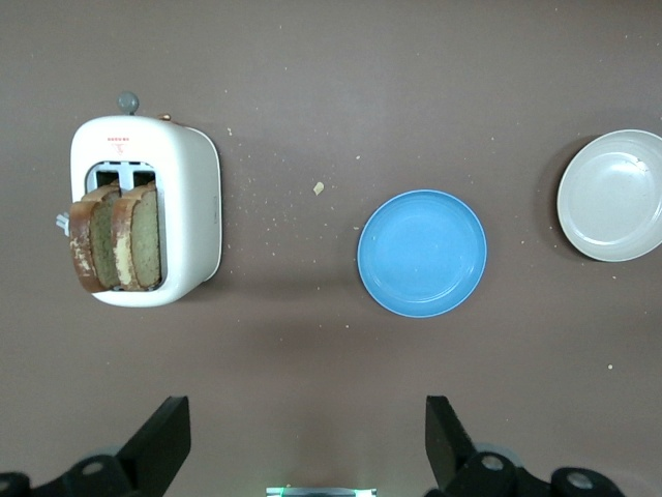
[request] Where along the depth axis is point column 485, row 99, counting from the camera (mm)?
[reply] About 593 mm.
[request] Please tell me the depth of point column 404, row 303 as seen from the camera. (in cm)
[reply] About 63.8 cm.
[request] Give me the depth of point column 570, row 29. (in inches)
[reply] About 22.7 in.
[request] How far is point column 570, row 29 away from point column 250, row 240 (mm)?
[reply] About 565 mm.
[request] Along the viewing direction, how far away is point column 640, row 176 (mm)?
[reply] About 607 mm.
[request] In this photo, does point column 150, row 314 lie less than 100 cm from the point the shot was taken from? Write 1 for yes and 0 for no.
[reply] 1
